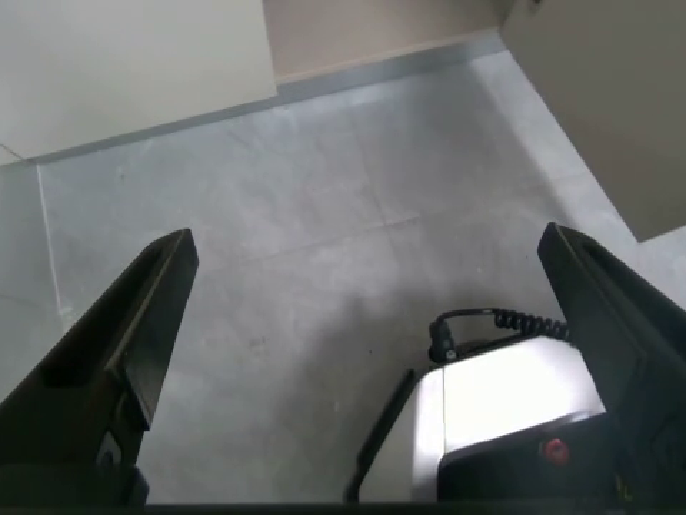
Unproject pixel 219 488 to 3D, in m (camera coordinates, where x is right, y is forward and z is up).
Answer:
(-0.188, 0.687, -0.349)

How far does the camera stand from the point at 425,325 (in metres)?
0.752

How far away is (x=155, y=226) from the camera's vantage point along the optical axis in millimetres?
762

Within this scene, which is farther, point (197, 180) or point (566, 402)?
point (197, 180)

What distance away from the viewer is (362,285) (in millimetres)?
764

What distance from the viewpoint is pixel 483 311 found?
75.3 centimetres

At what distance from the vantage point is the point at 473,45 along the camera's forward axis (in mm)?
736

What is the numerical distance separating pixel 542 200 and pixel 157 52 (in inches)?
25.24

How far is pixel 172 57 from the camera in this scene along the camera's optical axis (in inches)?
22.37

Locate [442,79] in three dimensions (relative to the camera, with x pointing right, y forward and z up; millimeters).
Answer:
(179, 853, 324)

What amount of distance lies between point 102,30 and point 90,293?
1.344 feet

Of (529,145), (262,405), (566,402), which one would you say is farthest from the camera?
(529,145)

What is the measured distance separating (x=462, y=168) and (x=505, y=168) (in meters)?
0.076

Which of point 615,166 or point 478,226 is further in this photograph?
point 478,226

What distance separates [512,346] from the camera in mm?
498

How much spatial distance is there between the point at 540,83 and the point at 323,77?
32.3 cm

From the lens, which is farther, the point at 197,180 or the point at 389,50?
the point at 197,180

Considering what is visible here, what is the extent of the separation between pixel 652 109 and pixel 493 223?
11.71 inches

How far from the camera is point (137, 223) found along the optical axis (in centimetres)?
76.3

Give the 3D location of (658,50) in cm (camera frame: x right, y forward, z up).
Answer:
(34.6, 51.3, 22.7)

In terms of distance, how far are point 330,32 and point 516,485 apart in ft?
2.068

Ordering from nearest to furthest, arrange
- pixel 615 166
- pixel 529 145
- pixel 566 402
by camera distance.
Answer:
pixel 566 402 → pixel 615 166 → pixel 529 145

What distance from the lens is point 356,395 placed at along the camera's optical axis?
0.726 metres
